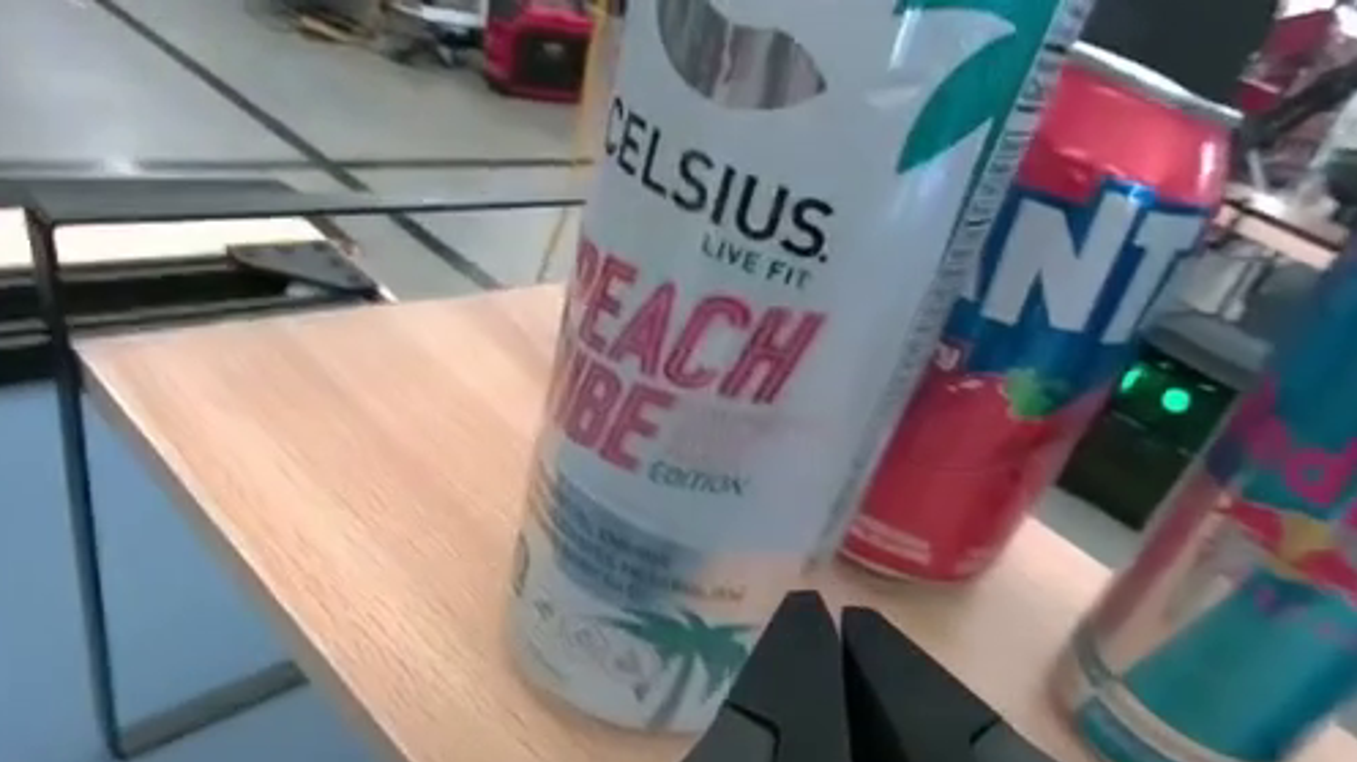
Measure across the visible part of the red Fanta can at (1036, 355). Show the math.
Actual span: about 11.6 cm
Opposite edges: (931, 581), (1167, 76)
Apparent span = sqrt((1167 - 931)^2 + (581 - 76)^2) = 557 px
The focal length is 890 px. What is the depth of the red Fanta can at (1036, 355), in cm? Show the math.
Distance = focal length * actual span / apparent span = 890 * 11.6 / 557 = 18.5 cm
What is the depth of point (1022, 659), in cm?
21.1
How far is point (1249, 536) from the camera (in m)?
0.163
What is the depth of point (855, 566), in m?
0.221
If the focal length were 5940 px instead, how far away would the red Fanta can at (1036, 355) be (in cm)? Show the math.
Distance = focal length * actual span / apparent span = 5940 * 11.6 / 557 = 123.7 cm
